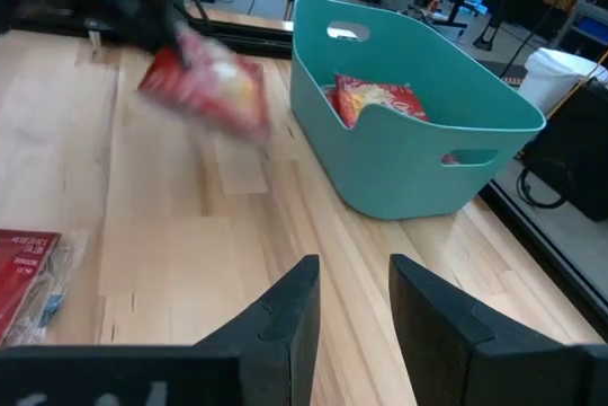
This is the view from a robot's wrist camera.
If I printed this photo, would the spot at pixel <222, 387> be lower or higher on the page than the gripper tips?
Lower

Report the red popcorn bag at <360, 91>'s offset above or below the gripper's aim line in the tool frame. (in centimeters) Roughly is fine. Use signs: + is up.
3

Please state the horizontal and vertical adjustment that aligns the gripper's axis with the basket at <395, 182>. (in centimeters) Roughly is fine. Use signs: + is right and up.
5, -4

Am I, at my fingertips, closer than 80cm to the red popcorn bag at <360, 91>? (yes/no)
Yes

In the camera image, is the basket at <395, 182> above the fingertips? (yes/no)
Yes

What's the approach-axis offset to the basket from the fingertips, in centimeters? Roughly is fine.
20

